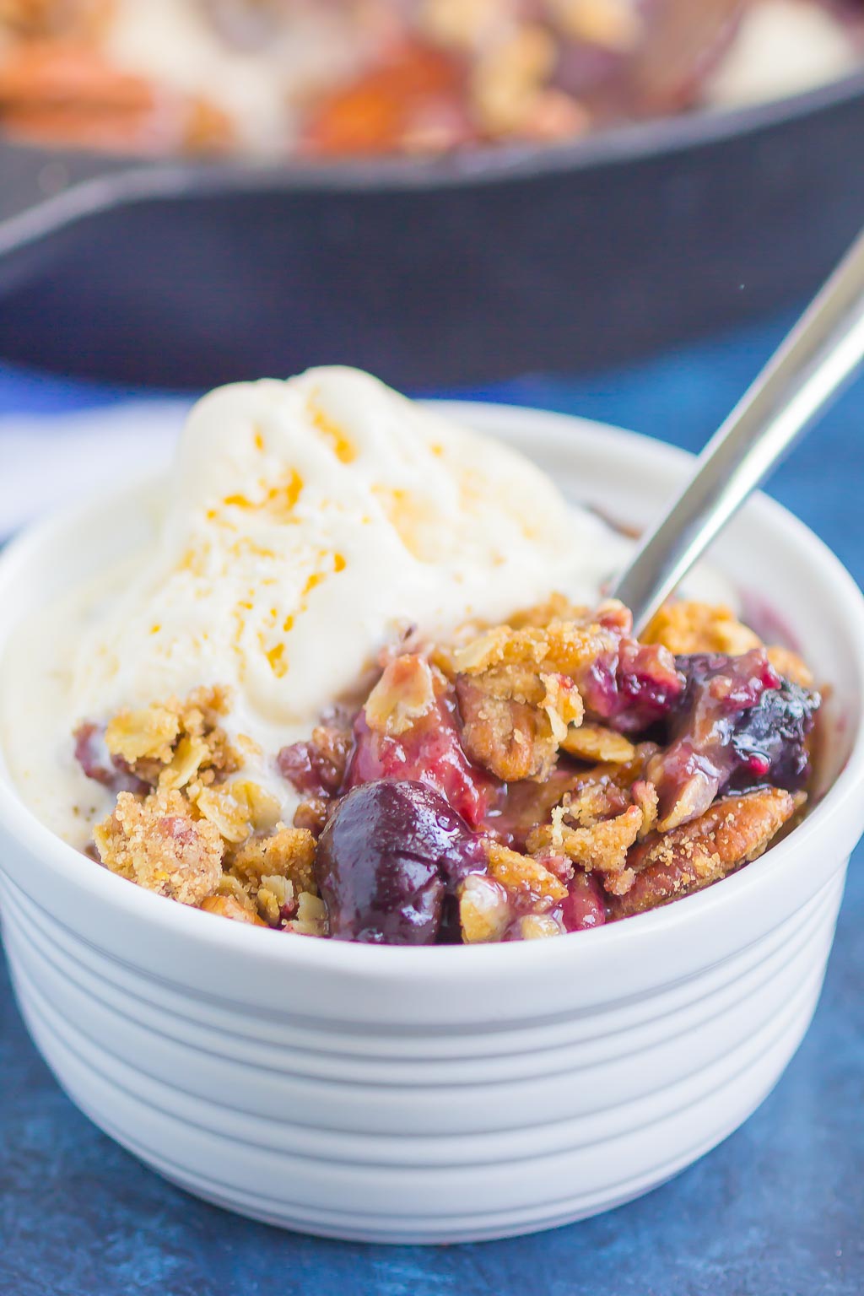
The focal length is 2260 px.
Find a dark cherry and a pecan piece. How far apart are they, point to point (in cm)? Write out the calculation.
Dark cherry: at (392, 862), depth ≈ 25.1 cm
Pecan piece: at (702, 849), depth ≈ 26.3 cm
Difference in the image plane ≈ 3.6 cm
Depth difference = 26.3 − 25.1 = 1.2 cm
Total distance = √(difference in the image plane² + depth difference²) = √(3.6² + 1.2²) = 3.8 cm
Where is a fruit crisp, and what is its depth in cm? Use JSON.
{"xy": [474, 783], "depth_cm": 27.4}
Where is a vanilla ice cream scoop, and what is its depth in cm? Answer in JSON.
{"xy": [324, 551], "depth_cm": 29.2}
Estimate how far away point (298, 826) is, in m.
0.27
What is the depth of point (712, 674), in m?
0.28
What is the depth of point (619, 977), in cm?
24.5
